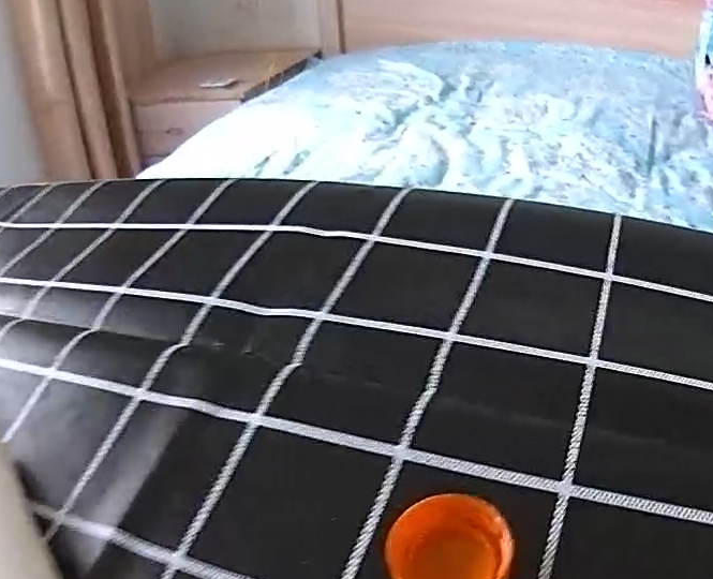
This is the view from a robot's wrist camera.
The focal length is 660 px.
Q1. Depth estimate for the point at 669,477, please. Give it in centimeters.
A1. Approx. 16.5 cm

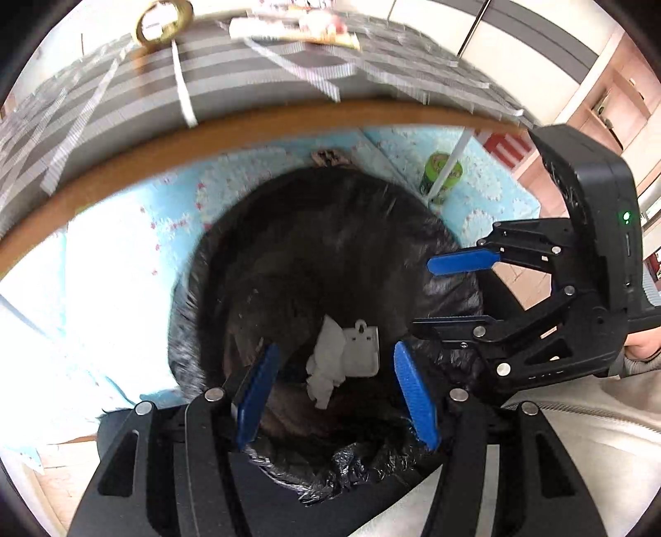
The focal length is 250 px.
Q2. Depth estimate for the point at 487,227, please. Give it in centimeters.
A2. Approx. 49.9 cm

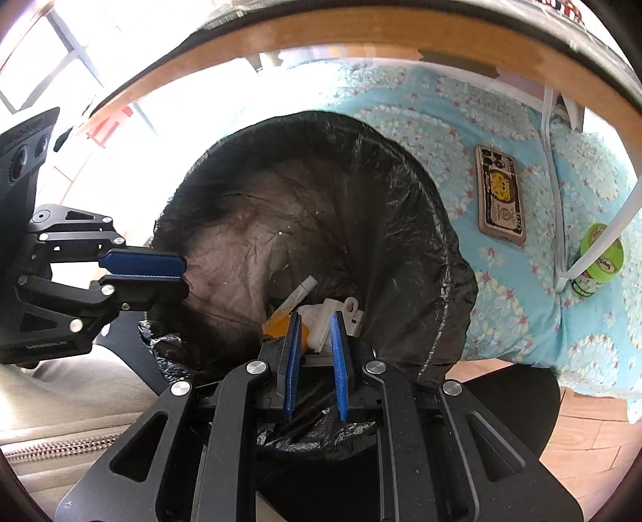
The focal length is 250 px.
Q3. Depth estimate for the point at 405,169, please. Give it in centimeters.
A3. Approx. 12.8 cm

